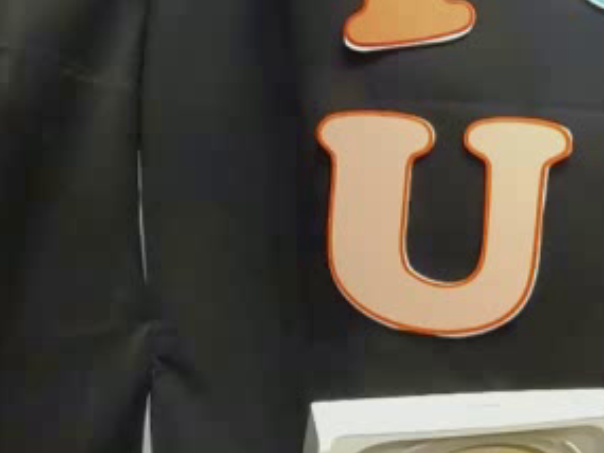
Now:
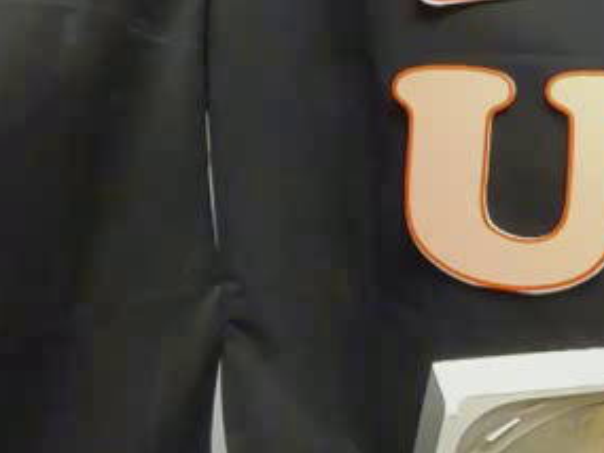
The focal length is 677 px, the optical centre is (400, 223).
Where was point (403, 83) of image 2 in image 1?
[327, 128]
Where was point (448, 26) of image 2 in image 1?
[372, 72]
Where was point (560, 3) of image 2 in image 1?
[482, 49]
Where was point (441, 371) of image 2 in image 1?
[319, 411]
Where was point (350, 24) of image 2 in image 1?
[280, 67]
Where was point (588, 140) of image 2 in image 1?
[504, 187]
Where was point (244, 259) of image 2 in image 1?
[171, 296]
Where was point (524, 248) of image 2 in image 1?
[441, 292]
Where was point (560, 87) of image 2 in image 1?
[478, 134]
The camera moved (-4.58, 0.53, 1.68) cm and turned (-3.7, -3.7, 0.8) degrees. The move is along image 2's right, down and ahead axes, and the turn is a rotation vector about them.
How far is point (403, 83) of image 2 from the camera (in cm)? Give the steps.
In image 1: (327, 128)
Lens distortion: too large to triangulate
Depth ≈ 85.6 cm
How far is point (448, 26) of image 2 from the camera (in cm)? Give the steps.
In image 1: (372, 72)
Lens distortion: too large to triangulate
Depth ≈ 83.3 cm
